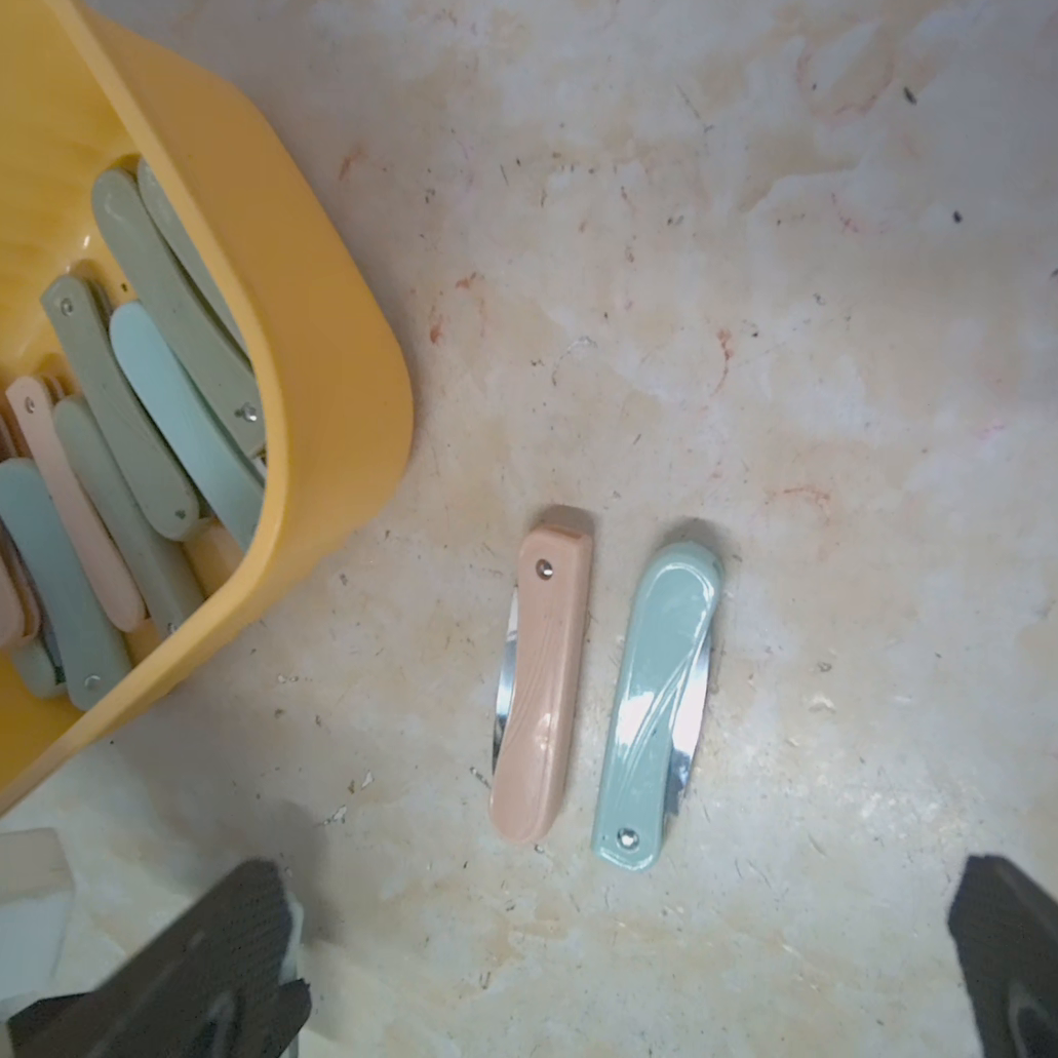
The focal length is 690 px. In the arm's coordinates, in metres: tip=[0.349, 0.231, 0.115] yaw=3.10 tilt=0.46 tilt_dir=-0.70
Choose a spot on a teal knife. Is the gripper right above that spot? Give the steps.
Teal knife: pixel (664, 670)
Going straight down, the gripper lands at: (768, 609)
Error right in the picture ≈ -0.026 m
Error up in the picture ≈ -0.018 m
Picture right, in the arm's axes = (cos(yaw), sin(yaw)) = (cos(3.10), sin(3.10)) = (-0.999, 0.042)
Picture up, in the arm's axes = (-sin(yaw), cos(yaw)) = (-0.042, -0.999)
Move = error right × picture right + error up × picture up = -0.026 × (-0.999, 0.042) + (-0.018) × (-0.042, -0.999) = (0.027, 0.017) m
New position = tip + move = (0.349, 0.231) + (0.027, 0.017) = (0.376, 0.248) m
Distance to move = √(0.027² + 0.017²) = 0.032 m
Lined up (within 0.02 m)? 0.032 ≥ 0.02, so no
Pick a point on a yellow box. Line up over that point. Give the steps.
Yellow box: pixel (7, 93)
Going straight down, the gripper lands at: (768, 609)
Error right in the picture ≈ -0.203 m
Error up in the picture ≈ 0.128 m
Picture right, in the arm's axes = (cos(yaw), sin(yaw)) = (cos(3.10), sin(3.10)) = (-0.999, 0.042)
Picture up, in the arm's axes = (-sin(yaw), cos(yaw)) = (-0.042, -0.999)
Move = error right × picture right + error up × picture up = -0.203 × (-0.999, 0.042) + 0.128 × (-0.042, -0.999) = (0.197, -0.136) m
New position = tip + move = (0.349, 0.231) + (0.197, -0.136) = (0.546, 0.095) m
Distance to move = √(0.197² + (-0.136)²) = 0.239 m
Lined up before the move (within 0.02 m)? 0.239 ≥ 0.02, so no
